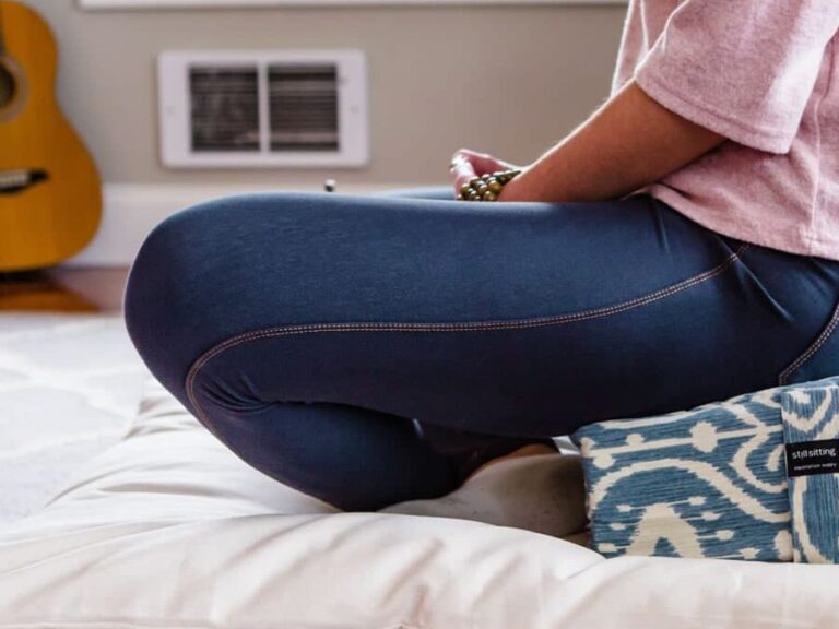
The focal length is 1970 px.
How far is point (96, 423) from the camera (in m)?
2.315
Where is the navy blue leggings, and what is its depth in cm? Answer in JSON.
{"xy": [476, 323], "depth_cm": 139.3}
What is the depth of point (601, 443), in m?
1.454
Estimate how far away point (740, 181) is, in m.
1.434
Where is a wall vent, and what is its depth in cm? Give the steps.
Position in the image: (262, 108)
Opposite edges: (161, 108), (365, 108)
Size in the image = 365 - 161 = 204 px
Physical size ≈ 34.7 cm
Depth = focal length × physical size / size in the image = 1970 × 34.7 / 204 = 335.1 cm
